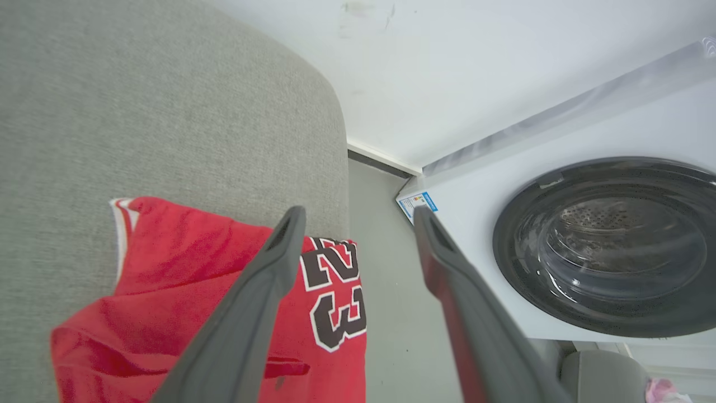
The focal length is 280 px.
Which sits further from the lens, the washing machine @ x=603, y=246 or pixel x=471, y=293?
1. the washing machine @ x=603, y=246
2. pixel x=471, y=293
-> 1. the washing machine @ x=603, y=246
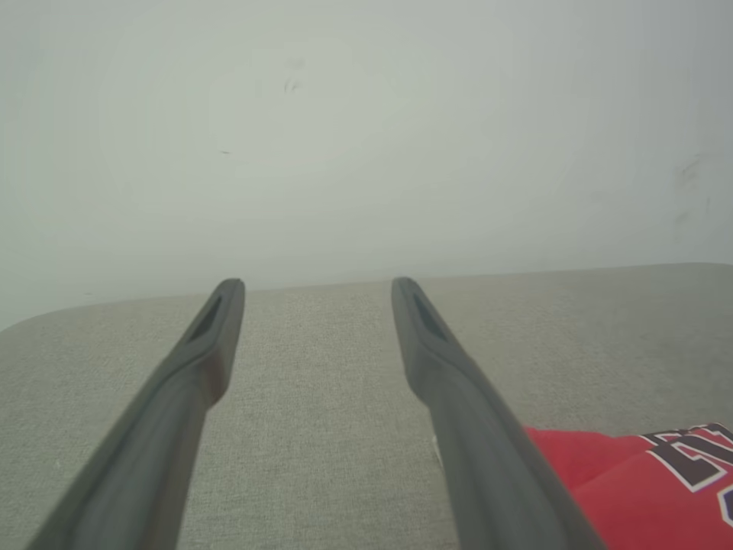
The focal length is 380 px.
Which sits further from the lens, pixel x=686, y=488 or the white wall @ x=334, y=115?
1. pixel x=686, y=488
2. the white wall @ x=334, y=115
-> 2. the white wall @ x=334, y=115
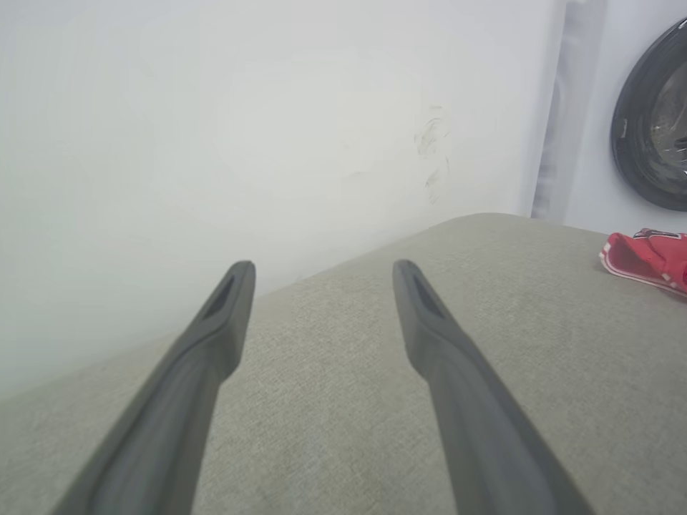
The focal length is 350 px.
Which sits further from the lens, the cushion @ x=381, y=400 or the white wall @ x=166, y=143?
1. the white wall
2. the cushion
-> 1. the white wall
